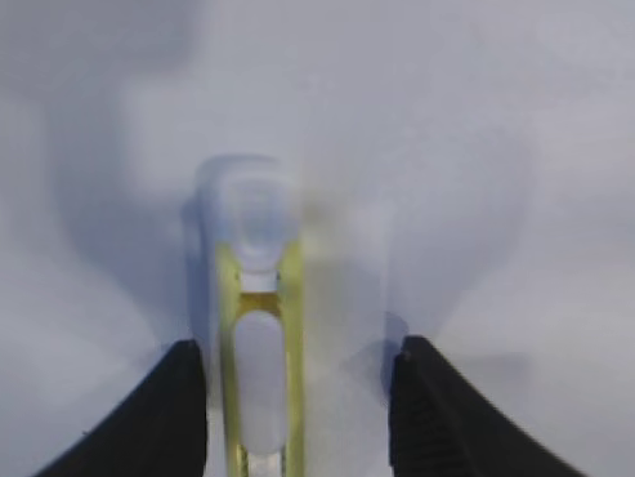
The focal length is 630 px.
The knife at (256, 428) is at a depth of 11.5cm.
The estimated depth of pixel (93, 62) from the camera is 10.8cm.
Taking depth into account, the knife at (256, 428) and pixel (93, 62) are 7.1cm apart.
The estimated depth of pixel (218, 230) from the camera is 10.6cm.
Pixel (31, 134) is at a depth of 11.1cm.
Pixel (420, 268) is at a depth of 12.0cm.
